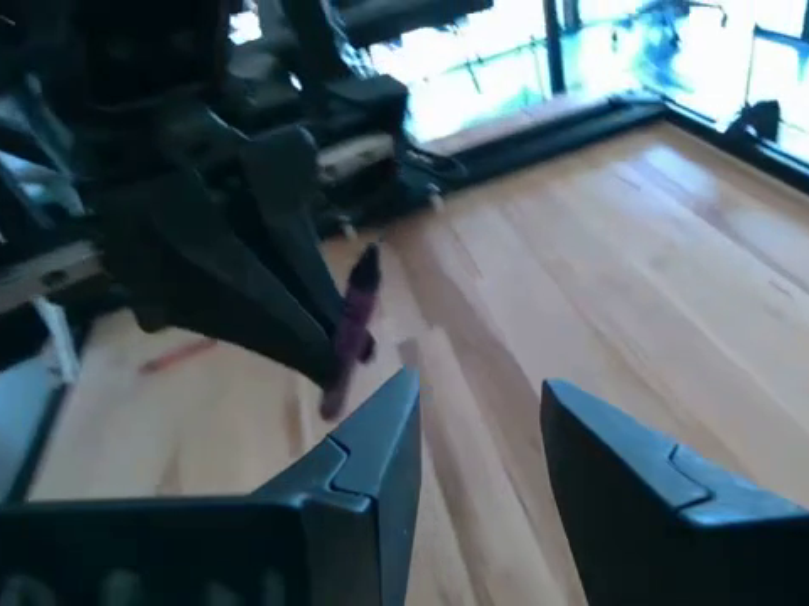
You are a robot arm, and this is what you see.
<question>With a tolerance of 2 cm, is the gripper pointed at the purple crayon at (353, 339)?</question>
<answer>nope</answer>
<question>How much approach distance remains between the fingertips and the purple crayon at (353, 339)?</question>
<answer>0.045 m</answer>
